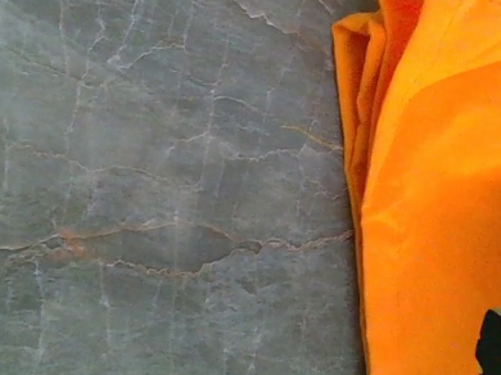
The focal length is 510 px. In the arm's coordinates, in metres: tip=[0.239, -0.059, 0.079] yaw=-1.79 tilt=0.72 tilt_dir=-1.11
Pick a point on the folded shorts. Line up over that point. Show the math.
Folded shorts: at (470, 226)
Spot straight below the gripper: (96, 261)
Error right in the picture ~ 0.173 m
Error up in the picture ~ -0.007 m (measured parallel to the ground, though from here the point appears above the landing spot)
Picture right, in the arm's axes = (cos(yaw), sin(yaw)) = (cos(-1.79), sin(-1.79)) = (-0.217, -0.976)
Picture up, in the arm's axes = (-sin(yaw), cos(yaw)) = (0.976, -0.217)
Move = error right * picture right + error up * picture up = 0.173 * (-0.217, -0.976) + (-0.007) * (0.976, -0.217) = (-0.044, -0.167) m
Target = tip + move = (0.239, -0.059) + (-0.044, -0.167) = (0.195, -0.226) m
Length of the move = sqrt((-0.044)**2 + (-0.167)**2) = 0.173 m
Already lined up (within 0.02 m)? 0.173 >= 0.02, so no
